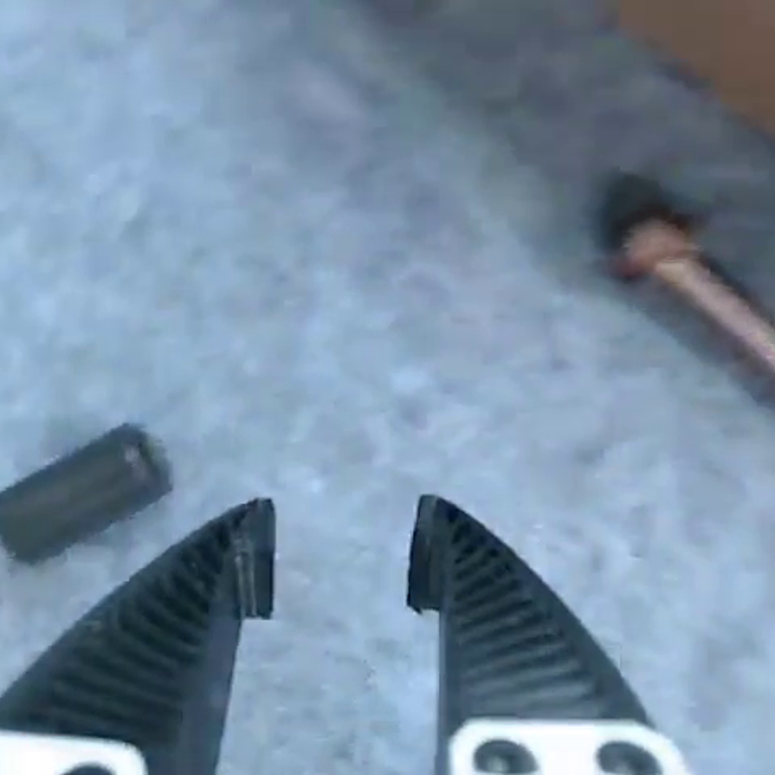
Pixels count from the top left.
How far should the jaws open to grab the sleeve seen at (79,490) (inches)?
Roughly 0.7 inches.
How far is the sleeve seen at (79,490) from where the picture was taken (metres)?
0.149 metres or so.
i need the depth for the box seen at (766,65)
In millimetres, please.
Approximately 136 millimetres.
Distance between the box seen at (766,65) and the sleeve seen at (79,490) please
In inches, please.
It comes to 6.1 inches.
